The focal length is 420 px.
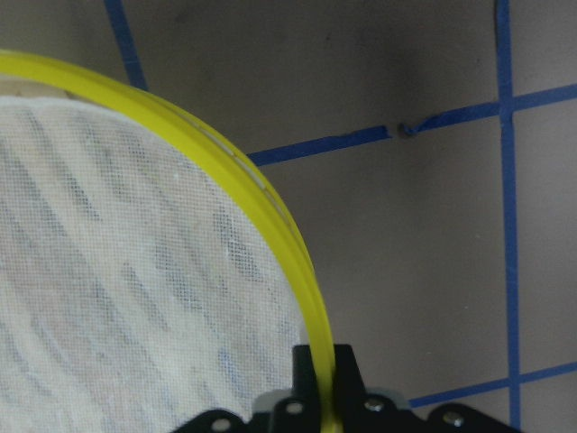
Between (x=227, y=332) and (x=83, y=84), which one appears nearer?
(x=83, y=84)

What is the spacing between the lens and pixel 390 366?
0.35 m

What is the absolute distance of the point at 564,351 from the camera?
359mm

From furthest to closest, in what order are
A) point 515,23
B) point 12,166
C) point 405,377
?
point 405,377 > point 515,23 > point 12,166

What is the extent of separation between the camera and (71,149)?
0.508 feet

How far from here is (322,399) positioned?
5.30 inches

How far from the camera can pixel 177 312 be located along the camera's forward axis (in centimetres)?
17.5

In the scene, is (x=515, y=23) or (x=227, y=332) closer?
(x=227, y=332)

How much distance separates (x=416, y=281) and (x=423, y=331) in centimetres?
4.7

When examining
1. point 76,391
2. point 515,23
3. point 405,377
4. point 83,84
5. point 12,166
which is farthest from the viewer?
point 405,377

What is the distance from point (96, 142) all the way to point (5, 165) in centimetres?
3.8

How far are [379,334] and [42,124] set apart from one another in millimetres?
280

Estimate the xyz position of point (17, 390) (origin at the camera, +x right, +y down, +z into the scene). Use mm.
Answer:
(-122, 78, 182)

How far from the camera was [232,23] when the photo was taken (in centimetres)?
25.9

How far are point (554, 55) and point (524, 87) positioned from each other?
1.06 inches

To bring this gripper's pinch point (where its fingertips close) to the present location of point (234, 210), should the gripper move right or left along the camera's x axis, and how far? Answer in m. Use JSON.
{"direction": "left", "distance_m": 0.033}

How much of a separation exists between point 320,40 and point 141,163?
162mm

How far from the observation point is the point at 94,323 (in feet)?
0.58

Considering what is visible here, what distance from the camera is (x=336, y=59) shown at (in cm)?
27.0

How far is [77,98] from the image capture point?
14.4 cm

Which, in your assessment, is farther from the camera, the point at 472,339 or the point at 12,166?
the point at 472,339

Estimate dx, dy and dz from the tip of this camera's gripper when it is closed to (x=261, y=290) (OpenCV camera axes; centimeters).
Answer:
(-2.3, -3.1, 0.1)

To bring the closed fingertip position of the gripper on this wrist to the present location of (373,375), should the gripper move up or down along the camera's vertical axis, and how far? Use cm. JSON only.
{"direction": "down", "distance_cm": 7.7}

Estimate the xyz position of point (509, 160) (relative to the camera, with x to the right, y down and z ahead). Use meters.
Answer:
(0.156, -0.039, 0.300)

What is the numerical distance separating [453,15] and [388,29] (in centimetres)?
4.3

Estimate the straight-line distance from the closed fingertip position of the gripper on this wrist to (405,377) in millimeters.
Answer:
227

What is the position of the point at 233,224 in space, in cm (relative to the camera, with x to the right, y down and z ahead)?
(-2.2, 0.4, 15.6)
